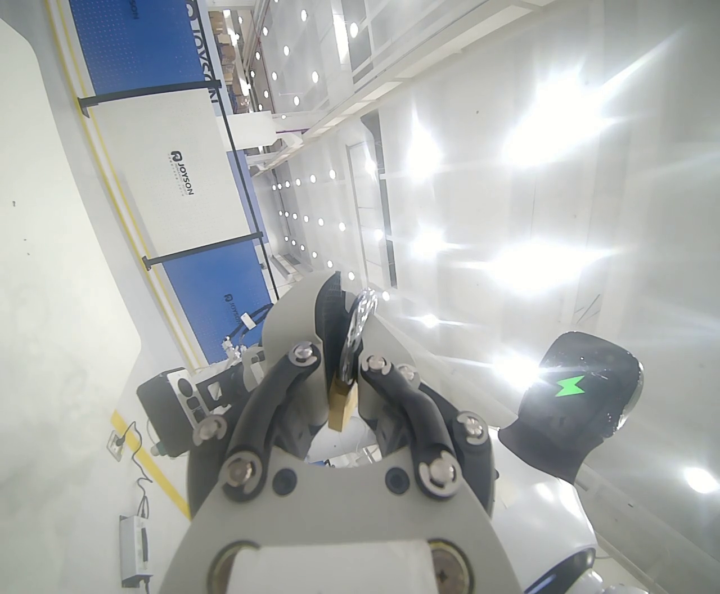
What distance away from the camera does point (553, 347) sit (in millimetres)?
528

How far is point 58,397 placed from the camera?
29.3cm

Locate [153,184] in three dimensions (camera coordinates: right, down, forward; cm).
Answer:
(-182.4, -103.8, 241.7)

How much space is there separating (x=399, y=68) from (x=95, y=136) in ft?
12.226

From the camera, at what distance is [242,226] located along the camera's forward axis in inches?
111.41

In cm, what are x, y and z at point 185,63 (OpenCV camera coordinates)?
(-150.6, -212.8, 229.6)

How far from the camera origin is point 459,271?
14.867 feet

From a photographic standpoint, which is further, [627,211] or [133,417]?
[627,211]

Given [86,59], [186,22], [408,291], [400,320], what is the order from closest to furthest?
1. [86,59]
2. [186,22]
3. [408,291]
4. [400,320]

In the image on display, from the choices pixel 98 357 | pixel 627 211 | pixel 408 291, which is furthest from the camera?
pixel 408 291

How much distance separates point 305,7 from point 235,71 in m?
2.159

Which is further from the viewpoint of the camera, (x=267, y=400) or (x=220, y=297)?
(x=220, y=297)

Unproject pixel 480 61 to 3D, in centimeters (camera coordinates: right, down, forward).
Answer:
(163.6, -293.5, 316.0)

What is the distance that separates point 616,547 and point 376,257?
21.891ft

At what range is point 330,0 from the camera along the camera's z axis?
164.48 inches

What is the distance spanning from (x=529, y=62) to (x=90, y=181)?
4.507 meters

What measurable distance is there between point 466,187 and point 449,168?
0.400 meters

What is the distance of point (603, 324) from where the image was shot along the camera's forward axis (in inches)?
126.95

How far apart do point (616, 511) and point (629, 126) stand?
5.409 m

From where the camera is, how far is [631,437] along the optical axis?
336.4 centimetres

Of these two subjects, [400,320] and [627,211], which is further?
[400,320]

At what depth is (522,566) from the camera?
0.301 metres

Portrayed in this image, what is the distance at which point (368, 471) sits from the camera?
0.062m
